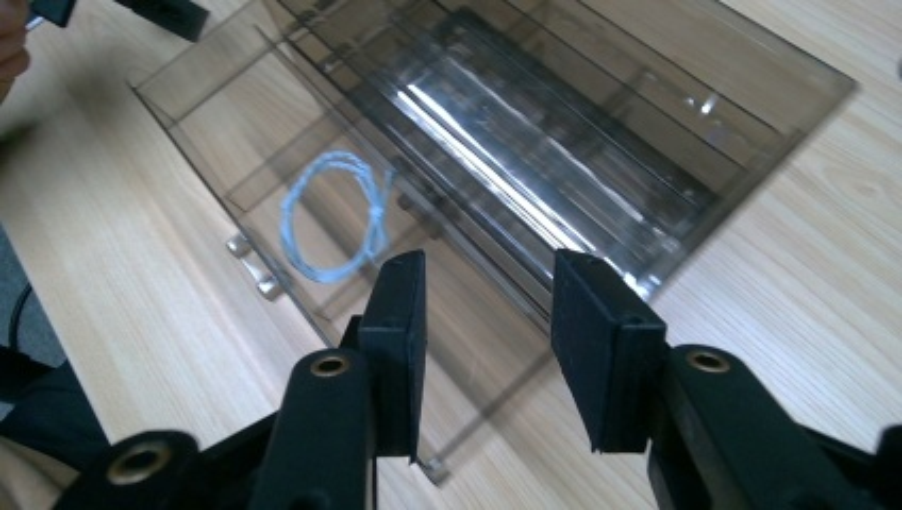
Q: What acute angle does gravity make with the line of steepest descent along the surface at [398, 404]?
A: 56 deg
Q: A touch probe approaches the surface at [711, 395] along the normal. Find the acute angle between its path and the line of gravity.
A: 49 deg
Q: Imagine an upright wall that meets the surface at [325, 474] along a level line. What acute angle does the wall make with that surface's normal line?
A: 50 deg
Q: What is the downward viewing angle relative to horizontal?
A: 69 deg
